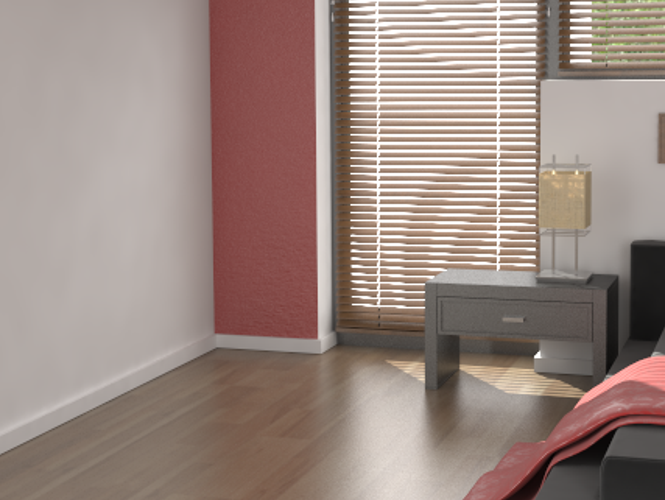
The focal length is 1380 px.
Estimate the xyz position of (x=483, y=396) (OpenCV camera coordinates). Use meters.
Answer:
(0.58, 0.56, 5.34)

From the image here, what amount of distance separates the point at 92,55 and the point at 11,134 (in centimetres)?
65

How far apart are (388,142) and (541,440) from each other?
1913 mm

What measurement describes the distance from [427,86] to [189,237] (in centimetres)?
123

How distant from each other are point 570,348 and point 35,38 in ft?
8.24

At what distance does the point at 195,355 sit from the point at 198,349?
0.14 feet

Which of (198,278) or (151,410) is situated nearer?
(151,410)

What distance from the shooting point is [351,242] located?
245 inches

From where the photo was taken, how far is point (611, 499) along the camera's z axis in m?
3.40

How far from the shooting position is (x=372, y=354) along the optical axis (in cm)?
614

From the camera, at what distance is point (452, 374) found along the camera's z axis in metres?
5.70

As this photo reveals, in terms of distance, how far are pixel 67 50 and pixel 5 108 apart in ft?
1.56

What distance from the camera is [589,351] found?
18.7ft

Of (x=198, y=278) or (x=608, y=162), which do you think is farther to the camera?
(x=198, y=278)

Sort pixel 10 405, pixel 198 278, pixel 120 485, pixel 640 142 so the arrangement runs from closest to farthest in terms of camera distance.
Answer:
pixel 120 485, pixel 10 405, pixel 640 142, pixel 198 278

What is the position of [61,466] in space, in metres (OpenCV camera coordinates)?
(-0.87, 0.69, 4.43)

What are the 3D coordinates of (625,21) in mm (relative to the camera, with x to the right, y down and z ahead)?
(1223, -957, 5763)

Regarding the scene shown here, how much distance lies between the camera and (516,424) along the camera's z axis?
492cm

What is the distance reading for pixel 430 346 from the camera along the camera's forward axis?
5435 millimetres

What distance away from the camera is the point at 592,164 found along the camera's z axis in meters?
5.59

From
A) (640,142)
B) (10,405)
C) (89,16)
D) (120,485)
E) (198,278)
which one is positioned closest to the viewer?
(120,485)

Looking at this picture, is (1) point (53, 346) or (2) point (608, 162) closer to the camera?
(1) point (53, 346)

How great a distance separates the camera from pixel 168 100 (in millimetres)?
5757
